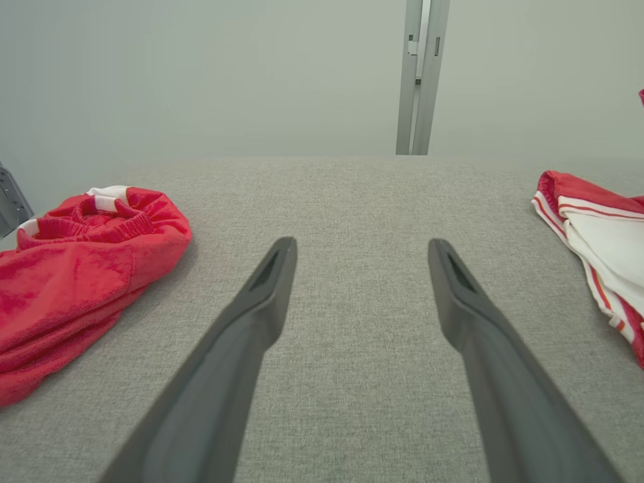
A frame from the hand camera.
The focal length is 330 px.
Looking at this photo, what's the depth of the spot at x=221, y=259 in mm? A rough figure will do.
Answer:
285 mm
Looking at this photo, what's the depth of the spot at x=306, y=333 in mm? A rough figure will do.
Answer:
223 mm
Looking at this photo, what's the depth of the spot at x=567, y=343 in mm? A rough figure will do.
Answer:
201 mm
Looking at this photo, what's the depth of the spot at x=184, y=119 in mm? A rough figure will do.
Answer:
775 mm
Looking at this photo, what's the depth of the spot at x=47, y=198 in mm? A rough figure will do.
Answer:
921 mm
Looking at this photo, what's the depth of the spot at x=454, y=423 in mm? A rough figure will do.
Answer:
175 mm
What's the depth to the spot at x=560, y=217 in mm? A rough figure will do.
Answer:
285 mm
